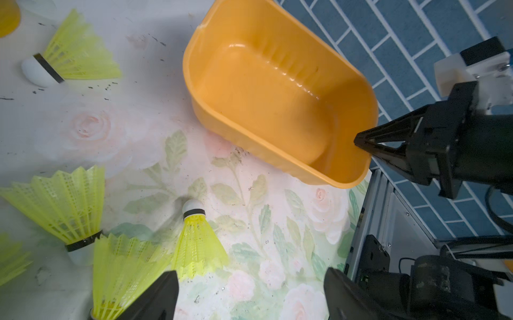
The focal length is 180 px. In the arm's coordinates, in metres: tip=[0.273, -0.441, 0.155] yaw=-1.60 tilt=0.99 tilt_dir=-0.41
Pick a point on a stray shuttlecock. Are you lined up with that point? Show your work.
Stray shuttlecock: at (200, 255)
Spot straight below the gripper: (193, 262)
Gap right in the picture ≈ 0.006 m
Gap up in the picture ≈ 0.007 m
Picture right, in the arm's axes = (cos(yaw), sin(yaw)) = (cos(-1.60), sin(-1.60)) = (-0.029, -1.000)
Picture up, in the arm's axes = (-sin(yaw), cos(yaw)) = (1.000, -0.029)
Move = gap right × picture right + gap up × picture up = 0.006 × (-0.029, -1.000) + 0.007 × (1.000, -0.029) = (0.007, -0.006) m
New position = tip + move = (0.273, -0.441) + (0.007, -0.006) = (0.280, -0.447) m
Distance to move = √(0.007² + (-0.006)²) = 0.009 m
Lined up (within 0.02 m)? 0.009 < 0.02, so yes
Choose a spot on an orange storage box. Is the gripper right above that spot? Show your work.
Orange storage box: at (278, 94)
Spot straight below the gripper: (193, 262)
Gap right in the picture ≈ 0.087 m
Gap up in the picture ≈ 0.221 m
Picture right, in the arm's axes = (cos(yaw), sin(yaw)) = (cos(-1.60), sin(-1.60)) = (-0.029, -1.000)
Picture up, in the arm's axes = (-sin(yaw), cos(yaw)) = (1.000, -0.029)
Move = gap right × picture right + gap up × picture up = 0.087 × (-0.029, -1.000) + 0.221 × (1.000, -0.029) = (0.218, -0.093) m
New position = tip + move = (0.273, -0.441) + (0.218, -0.093) = (0.491, -0.534) m
Distance to move = √(0.218² + (-0.093)²) = 0.237 m
Lined up (within 0.02 m)? 0.237 ≥ 0.02, so no
